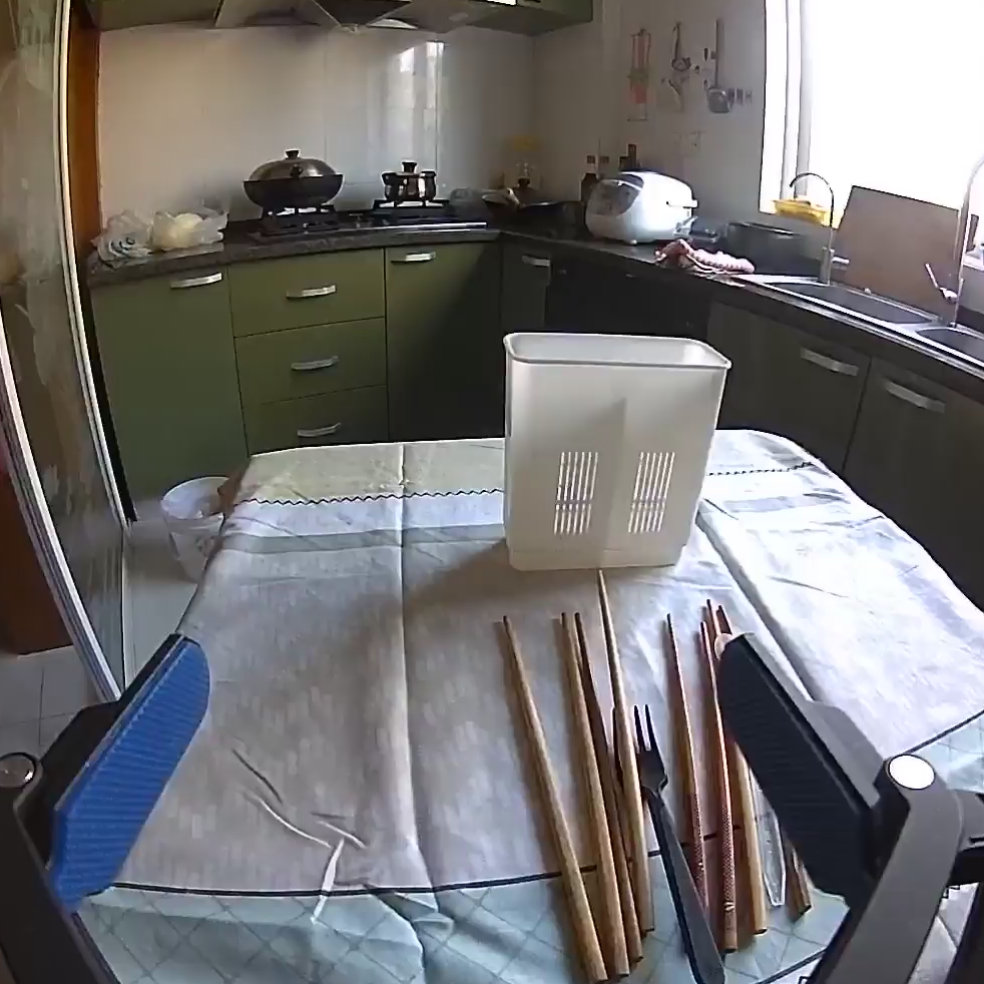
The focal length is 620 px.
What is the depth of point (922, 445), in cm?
81.9
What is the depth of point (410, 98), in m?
2.060
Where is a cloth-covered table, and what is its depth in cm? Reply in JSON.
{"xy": [347, 637], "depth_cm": 37.5}
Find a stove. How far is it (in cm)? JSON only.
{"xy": [347, 220], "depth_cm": 186.5}
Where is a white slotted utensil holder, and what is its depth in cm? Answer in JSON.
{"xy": [612, 452], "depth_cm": 39.3}
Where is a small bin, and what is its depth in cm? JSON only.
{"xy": [191, 517], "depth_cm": 156.5}
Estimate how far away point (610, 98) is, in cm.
193.8
